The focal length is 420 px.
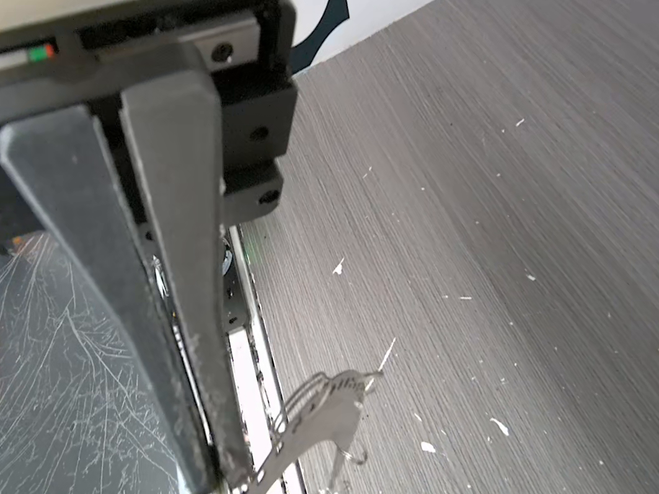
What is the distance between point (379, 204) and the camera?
1.704ft

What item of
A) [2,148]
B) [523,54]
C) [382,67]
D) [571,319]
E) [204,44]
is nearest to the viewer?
[2,148]

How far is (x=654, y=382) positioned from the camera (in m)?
0.389

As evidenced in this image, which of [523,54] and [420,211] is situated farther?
[523,54]

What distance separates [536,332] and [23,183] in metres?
0.428

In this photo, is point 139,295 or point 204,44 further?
point 204,44

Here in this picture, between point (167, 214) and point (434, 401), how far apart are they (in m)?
0.370

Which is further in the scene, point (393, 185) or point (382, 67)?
point (382, 67)

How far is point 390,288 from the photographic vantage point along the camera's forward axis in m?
0.465

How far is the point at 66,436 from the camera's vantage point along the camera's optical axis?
0.438 meters

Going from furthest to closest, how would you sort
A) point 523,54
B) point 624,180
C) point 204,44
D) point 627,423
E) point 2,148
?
point 523,54 → point 624,180 → point 627,423 → point 204,44 → point 2,148

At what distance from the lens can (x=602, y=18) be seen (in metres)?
0.580

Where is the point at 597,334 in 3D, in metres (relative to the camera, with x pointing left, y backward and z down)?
(-0.216, -0.412, 0.072)

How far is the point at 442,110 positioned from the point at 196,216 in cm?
52.6

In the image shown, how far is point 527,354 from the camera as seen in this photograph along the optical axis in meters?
0.412

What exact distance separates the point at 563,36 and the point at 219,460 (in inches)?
24.74

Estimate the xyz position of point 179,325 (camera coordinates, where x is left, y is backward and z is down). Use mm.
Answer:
(33, -86, 16)

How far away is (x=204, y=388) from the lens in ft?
0.263

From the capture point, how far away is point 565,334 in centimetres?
41.6

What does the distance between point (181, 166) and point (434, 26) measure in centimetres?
63.6

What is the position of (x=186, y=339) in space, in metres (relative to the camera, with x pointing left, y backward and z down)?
(0.030, -0.081, 0.018)

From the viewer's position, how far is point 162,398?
0.076 meters

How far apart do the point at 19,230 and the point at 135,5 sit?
0.215ft
